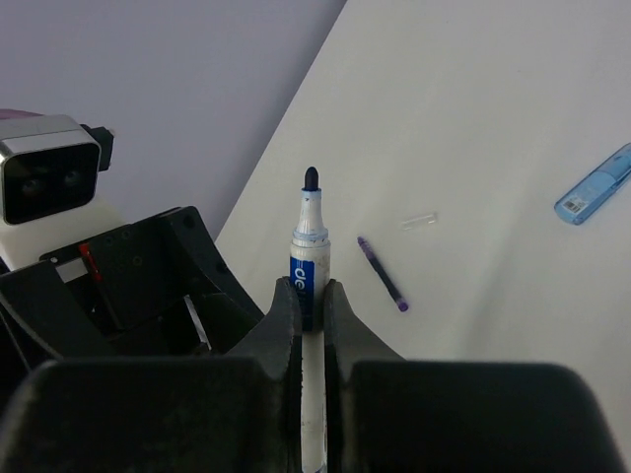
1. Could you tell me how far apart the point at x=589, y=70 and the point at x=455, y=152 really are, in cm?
About 14.5 centimetres
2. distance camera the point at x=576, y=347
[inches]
About 11.9 inches
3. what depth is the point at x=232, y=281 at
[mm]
About 211 millimetres
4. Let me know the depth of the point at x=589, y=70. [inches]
About 15.0 inches
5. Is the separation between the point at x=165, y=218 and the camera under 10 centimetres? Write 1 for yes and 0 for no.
0
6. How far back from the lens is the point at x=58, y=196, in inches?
About 7.0 inches
